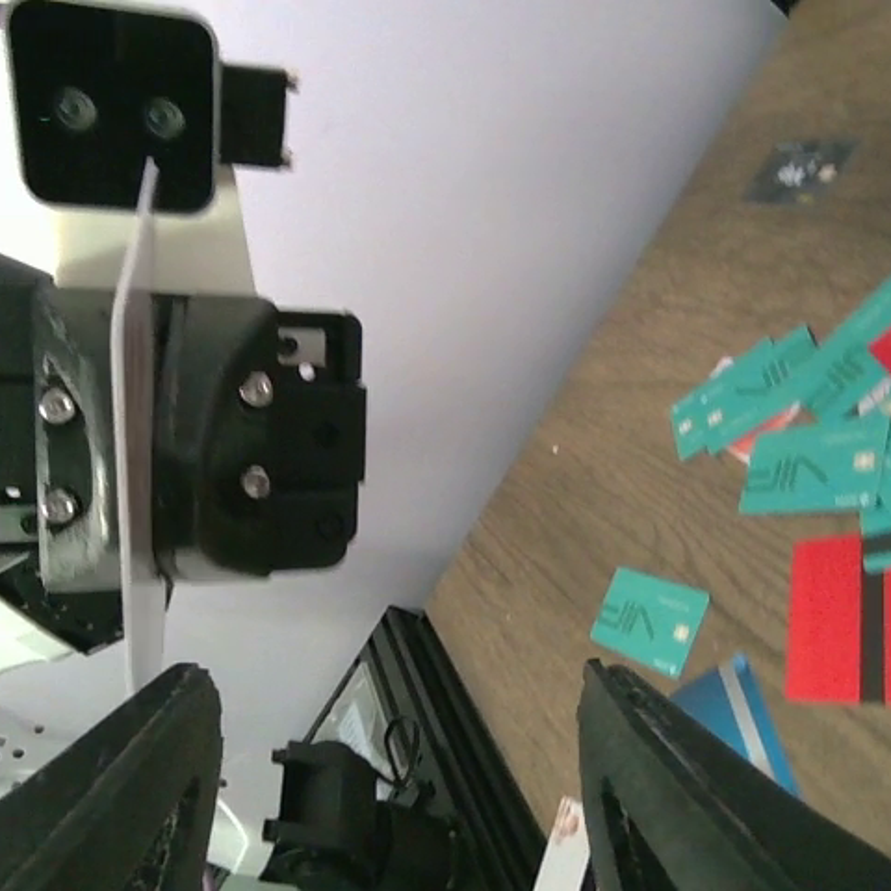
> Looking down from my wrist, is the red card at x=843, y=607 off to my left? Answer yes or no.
No
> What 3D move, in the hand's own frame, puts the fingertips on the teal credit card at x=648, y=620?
Right: 16.1 cm, down: 22.6 cm and forward: 30.1 cm
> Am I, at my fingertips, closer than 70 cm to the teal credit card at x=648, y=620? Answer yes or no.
Yes
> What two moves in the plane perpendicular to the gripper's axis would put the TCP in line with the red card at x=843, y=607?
Right: 22.1 cm and down: 15.2 cm
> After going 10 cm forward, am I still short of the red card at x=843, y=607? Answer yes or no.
Yes
